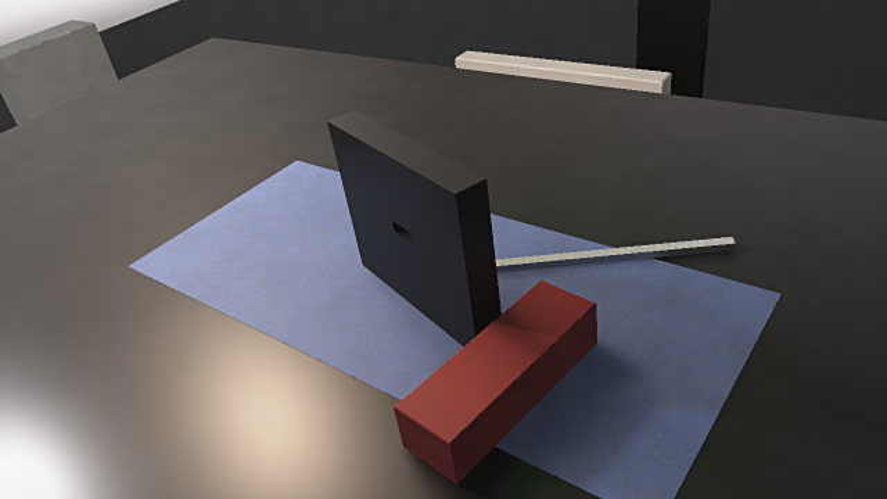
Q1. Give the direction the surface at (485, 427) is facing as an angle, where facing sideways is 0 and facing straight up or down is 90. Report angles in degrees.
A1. 0 deg

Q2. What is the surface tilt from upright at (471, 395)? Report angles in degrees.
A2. 90 deg

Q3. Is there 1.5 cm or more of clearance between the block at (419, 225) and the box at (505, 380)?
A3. no

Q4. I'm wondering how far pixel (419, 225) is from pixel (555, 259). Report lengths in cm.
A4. 13.7 cm

